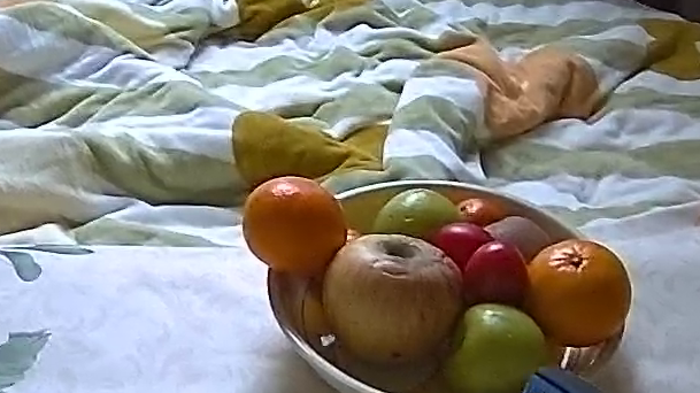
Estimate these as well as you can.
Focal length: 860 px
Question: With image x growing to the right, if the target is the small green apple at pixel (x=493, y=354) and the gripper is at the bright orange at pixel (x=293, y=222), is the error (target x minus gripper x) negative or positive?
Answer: positive

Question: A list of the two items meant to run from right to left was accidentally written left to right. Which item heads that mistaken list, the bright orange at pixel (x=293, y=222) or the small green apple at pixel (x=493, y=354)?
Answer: the bright orange

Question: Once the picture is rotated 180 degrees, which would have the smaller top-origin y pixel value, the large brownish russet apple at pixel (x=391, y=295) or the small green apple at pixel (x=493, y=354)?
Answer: the small green apple

